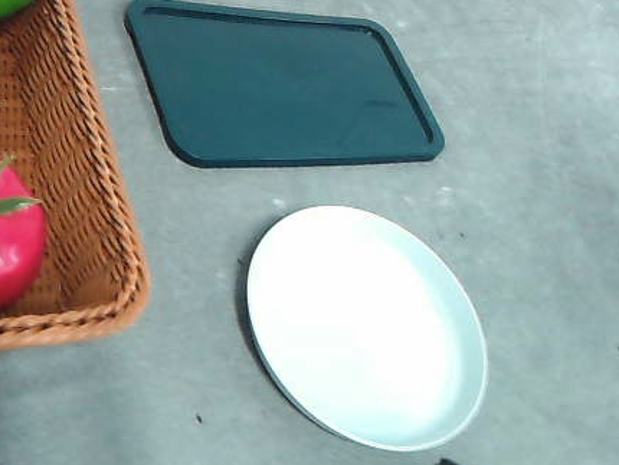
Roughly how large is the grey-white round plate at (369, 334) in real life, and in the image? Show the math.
True size ≈ 19.0 cm
Opposite edges: (269, 232), (464, 427)
Size in the image = √((464 − 269)² + (427 − 232)²) = 276 px
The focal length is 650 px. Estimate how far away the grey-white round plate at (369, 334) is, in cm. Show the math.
Distance = focal length × true size / size in the image = 650 × 19.0 / 276 = 44.7 cm
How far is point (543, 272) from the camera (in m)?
0.574
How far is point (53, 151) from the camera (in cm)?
40.4
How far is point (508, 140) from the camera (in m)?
0.649
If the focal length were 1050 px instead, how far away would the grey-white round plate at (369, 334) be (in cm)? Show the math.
Distance = focal length × true size / size in the image = 1050 × 19.0 / 276 = 72.3 cm
